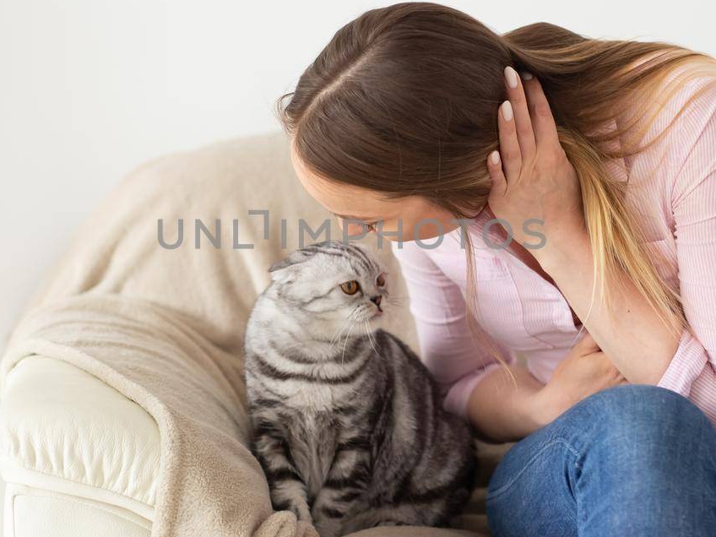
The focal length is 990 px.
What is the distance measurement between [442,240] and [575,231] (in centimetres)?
24

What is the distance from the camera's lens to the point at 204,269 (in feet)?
5.82

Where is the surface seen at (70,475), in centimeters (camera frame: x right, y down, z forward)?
(-34, 25, 119)

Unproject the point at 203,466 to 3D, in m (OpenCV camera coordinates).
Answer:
(-0.19, 0.24, 1.21)

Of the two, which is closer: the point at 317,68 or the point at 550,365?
the point at 317,68

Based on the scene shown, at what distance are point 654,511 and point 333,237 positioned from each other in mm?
987

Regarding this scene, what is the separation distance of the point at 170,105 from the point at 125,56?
0.13m

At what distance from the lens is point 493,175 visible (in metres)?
1.20

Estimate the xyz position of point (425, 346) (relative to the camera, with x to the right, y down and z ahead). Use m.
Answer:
(0.11, 0.13, 1.65)

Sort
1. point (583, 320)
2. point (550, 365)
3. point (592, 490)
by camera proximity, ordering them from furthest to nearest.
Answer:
point (550, 365) > point (583, 320) > point (592, 490)

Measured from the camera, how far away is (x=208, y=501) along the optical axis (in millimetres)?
1182

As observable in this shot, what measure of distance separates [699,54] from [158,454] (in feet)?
2.72

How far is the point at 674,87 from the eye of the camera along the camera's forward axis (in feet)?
3.92

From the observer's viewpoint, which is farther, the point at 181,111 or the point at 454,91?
the point at 181,111

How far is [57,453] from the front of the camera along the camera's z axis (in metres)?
1.19

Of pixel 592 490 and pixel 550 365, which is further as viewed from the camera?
pixel 550 365

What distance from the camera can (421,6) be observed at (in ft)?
3.78

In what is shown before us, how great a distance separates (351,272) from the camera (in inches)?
57.2

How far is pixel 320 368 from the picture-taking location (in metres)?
1.48

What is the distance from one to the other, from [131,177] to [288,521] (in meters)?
0.89

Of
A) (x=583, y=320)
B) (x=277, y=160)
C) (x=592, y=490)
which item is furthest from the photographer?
(x=277, y=160)

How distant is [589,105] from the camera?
4.11 feet

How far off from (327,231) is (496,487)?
2.10ft
